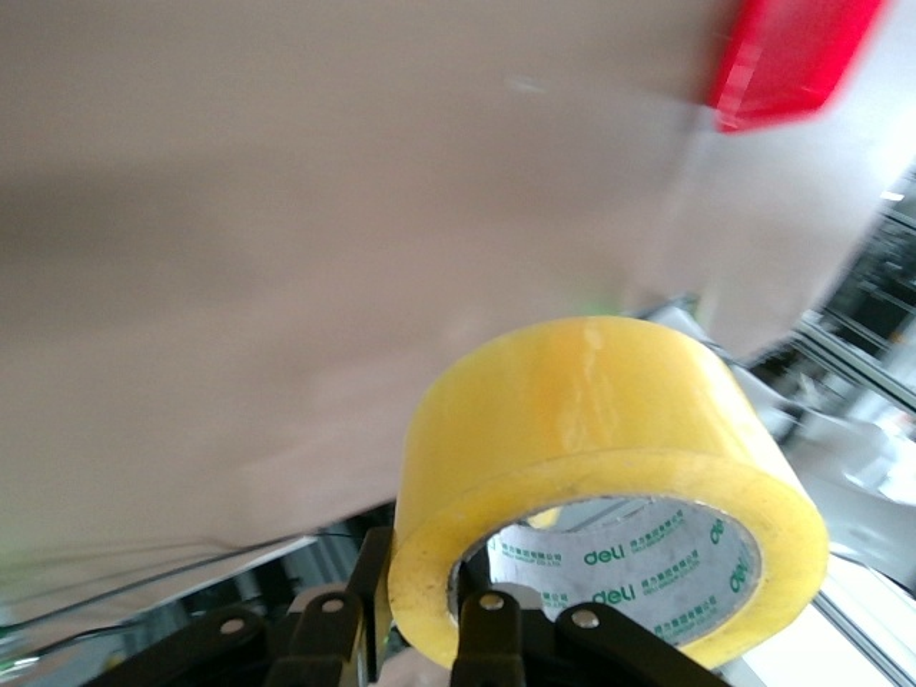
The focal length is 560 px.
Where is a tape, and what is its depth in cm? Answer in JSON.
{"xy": [606, 418], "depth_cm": 11.4}
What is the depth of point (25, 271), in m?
0.396
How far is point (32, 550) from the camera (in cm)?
55.5
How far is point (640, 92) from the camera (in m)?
0.615
